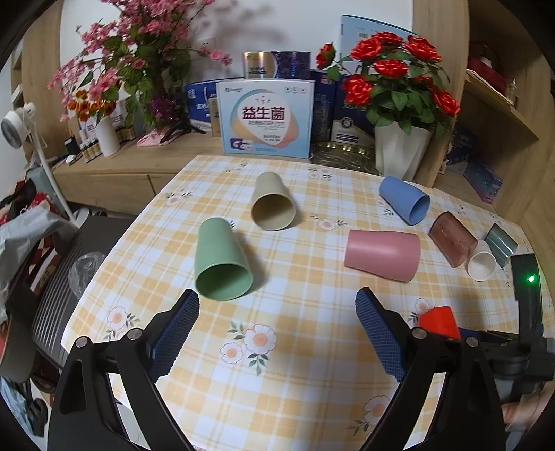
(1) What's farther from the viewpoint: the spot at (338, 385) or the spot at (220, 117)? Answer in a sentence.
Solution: The spot at (220, 117) is the more distant one.
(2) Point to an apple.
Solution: I can't spot any apple.
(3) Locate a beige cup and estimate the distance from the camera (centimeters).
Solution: (272, 203), 38.1 cm
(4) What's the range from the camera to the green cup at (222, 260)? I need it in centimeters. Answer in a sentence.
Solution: It's about 22.5 cm away.
